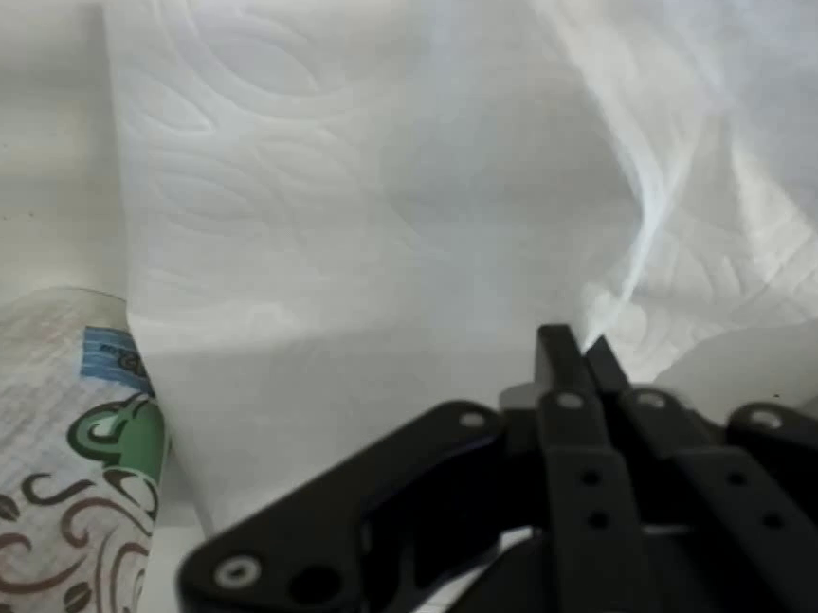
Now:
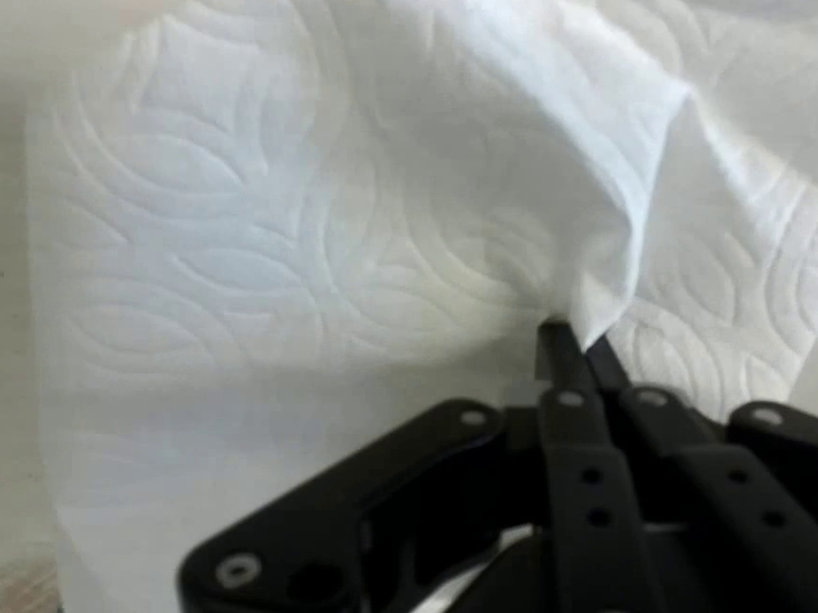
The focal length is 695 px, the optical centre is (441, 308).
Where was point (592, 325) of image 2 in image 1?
moved
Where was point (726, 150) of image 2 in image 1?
moved
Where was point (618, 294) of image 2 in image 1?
moved
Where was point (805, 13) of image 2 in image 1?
out of view
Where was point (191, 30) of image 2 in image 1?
out of view
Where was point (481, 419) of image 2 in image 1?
on the gripper
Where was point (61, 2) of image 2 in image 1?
out of view
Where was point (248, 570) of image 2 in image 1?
on the gripper
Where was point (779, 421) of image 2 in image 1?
on the gripper
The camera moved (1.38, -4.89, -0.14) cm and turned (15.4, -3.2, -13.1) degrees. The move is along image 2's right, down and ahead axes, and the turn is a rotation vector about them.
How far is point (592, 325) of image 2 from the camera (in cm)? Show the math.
Same point in image 1: it moved, so can't triangulate
Depth ~ 16.2 cm
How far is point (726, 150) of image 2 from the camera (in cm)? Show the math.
Same point in image 1: it moved, so can't triangulate
Depth ~ 14.4 cm
